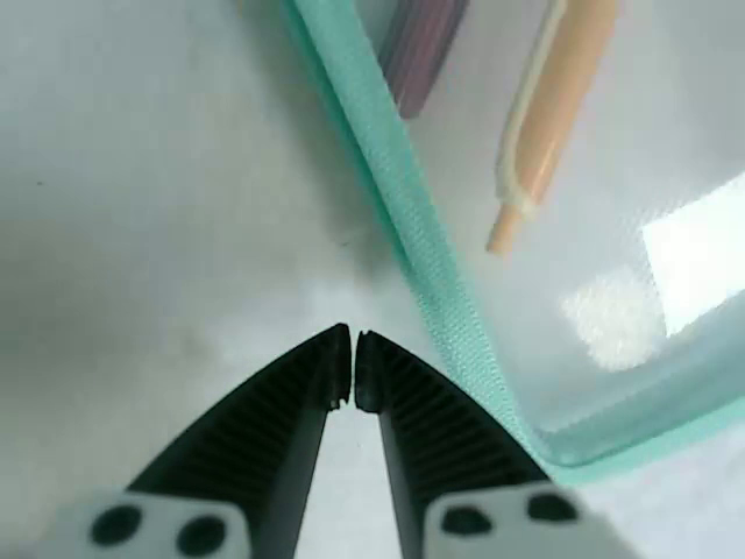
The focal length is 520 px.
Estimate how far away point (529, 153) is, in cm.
15.6
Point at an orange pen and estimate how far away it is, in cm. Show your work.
Pixel: (559, 94)
Edges: (511, 110), (569, 132)
Span in the image = √((569 − 511)² + (132 − 110)²) = 62 px
Physical span ≈ 1.9 cm
Distance from the camera = focal length × physical span / span in the image = 520 × 1.9 / 62 = 15.9 cm
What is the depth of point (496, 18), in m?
0.147
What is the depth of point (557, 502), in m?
0.080
